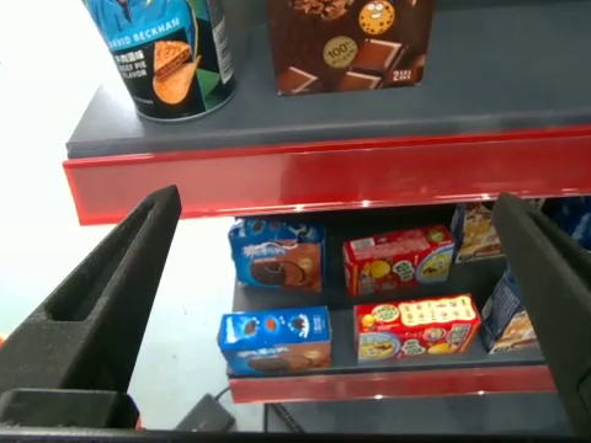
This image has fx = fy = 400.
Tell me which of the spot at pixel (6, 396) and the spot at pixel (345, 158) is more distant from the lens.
The spot at pixel (345, 158).
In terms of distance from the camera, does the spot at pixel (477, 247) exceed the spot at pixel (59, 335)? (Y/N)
Y.
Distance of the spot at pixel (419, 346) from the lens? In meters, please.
Around 0.509 m.
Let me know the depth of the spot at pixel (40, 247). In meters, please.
Around 1.364 m.
